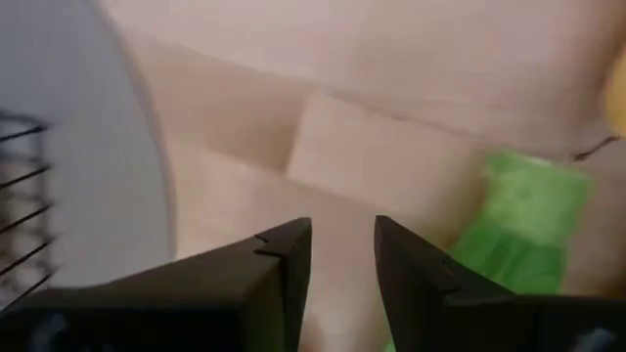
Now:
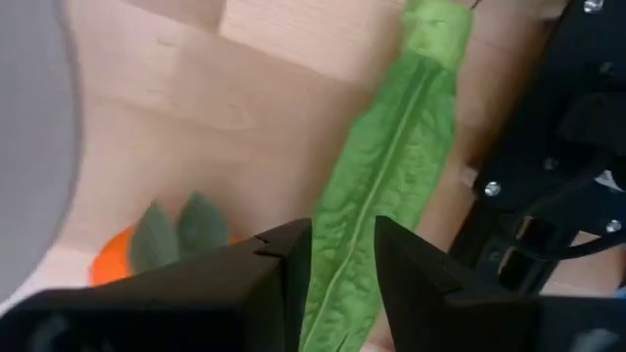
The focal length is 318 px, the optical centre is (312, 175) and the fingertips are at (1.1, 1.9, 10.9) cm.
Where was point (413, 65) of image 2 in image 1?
[495, 237]
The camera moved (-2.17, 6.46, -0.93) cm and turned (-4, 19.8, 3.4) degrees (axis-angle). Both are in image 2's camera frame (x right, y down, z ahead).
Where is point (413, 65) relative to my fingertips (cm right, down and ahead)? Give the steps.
In image 1: (495, 237)
Lens distortion: small
With the camera's turn undone = (495, 237) rotated by (4, -19.8, -3.4) degrees = (370, 202)
Parallax in y = 202 - 65 = 137 px
Pixels from centre = 202 - 175 = 27 px
Depth = (focal length × move down - pixels from centre × move ahead) / parallax = (318 × 6.46 - 27 × (-0.93)) / 137 = (2054.28 - (-25.11)) / 137 = 2079.39 / 137 = 15.2 cm
Right of the camera = (x - centre x) × depth / focal length = (413 - 312) × 15.2 / 318 = 4.8 cm
Down from the camera = (y - centre y) × depth / focal length = (65 - 175) × 15.2 / 318 = -5.3 cm
Offset = (right, down, depth) - fingertips = (4.8, -5.3, 15.2) - (1.1, 1.9, 10.9) = (3.7, -7.2, 4.3) cm
Between the fingers? no
